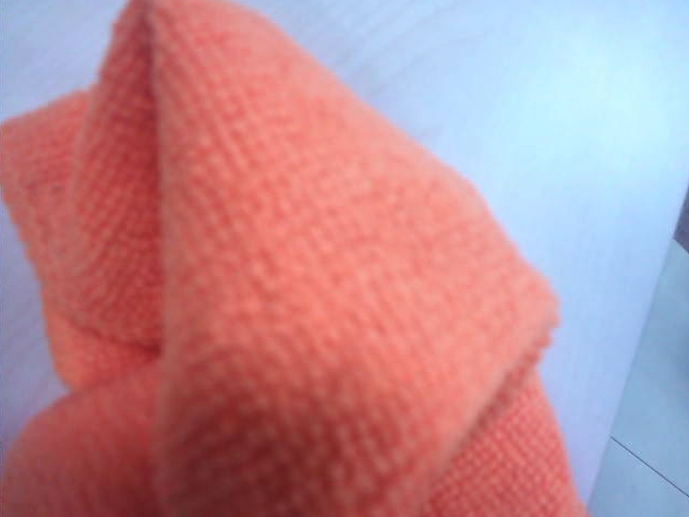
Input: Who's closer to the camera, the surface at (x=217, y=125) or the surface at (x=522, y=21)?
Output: surface at (x=217, y=125)
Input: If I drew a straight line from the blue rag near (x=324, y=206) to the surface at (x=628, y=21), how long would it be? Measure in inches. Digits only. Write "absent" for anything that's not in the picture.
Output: absent
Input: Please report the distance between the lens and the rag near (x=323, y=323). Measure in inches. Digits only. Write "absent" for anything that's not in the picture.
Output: 2.4
